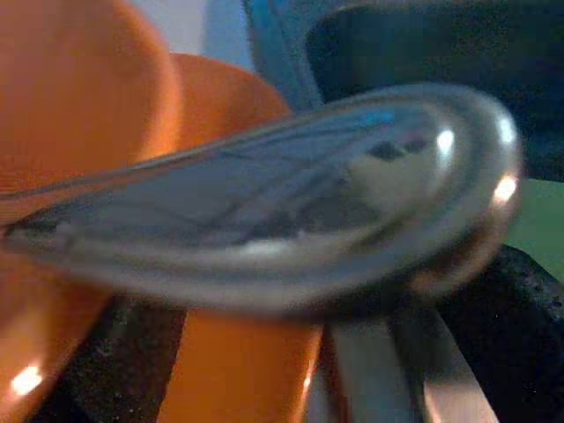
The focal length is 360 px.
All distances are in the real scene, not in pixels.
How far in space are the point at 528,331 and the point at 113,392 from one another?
0.071 meters

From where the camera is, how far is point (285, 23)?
0.866ft

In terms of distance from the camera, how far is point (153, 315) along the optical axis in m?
0.070

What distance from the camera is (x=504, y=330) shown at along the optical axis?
0.066 meters

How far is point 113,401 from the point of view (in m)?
0.060

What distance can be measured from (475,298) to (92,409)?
0.235 feet

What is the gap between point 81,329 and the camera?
59mm

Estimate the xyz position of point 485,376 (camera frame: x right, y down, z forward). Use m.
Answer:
(0.040, 0.032, 0.070)

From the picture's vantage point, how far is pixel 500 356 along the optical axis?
0.066 metres

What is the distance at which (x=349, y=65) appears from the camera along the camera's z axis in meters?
0.305

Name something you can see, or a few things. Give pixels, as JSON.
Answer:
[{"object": "spoon", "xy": [265, 212]}]

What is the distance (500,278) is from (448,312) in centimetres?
1.6

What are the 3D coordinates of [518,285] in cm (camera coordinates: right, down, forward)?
(4.2, 1.3, 6.4)

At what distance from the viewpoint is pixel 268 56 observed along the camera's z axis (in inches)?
8.97

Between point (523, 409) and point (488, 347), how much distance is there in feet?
0.036
